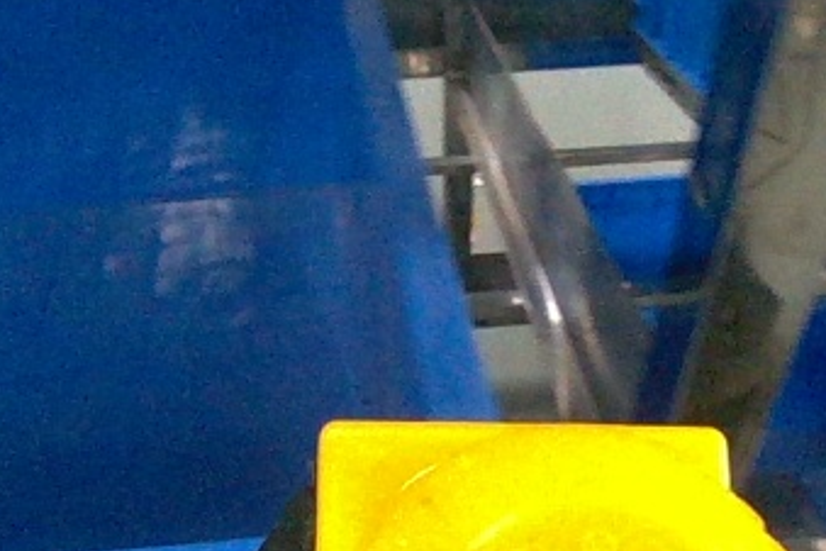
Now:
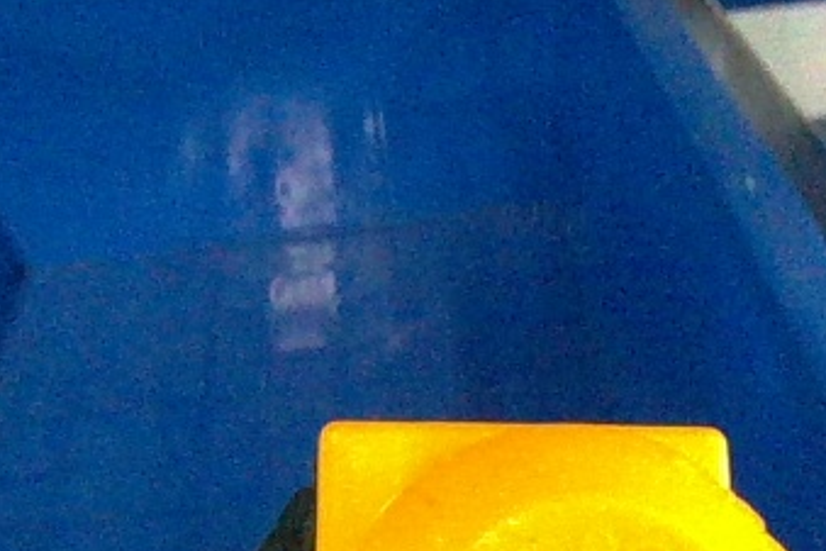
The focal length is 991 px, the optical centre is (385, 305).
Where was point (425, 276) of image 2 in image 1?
[235, 235]
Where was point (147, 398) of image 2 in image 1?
out of view
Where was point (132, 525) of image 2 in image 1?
out of view
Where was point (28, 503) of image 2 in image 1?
out of view
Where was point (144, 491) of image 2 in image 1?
out of view
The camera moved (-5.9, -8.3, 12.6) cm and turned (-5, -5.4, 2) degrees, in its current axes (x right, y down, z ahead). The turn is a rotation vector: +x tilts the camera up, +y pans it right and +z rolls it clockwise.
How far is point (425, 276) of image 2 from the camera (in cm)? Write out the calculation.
Same point in image 1: (235, 235)
Lens distortion: small
With the camera's turn undone = (235, 235) rotated by (5, 5.4, -2) degrees = (325, 152)
Parallax in y = 152 - 276 = -124 px
Pixels from centre = 152 - 305 = -153 px
Depth = (focal length · move down - pixels from centre · move ahead) / parallax = (991 · (-8.3) - (-153) · 12.6) / (-124) = (-8225.3 - (-1927.8)) / (-124) = -6297.5 / (-124) = 50.8 cm
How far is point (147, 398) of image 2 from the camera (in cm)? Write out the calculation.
Same point in image 1: out of view, so can't triangulate
Depth by eye ≈ 47.0 cm
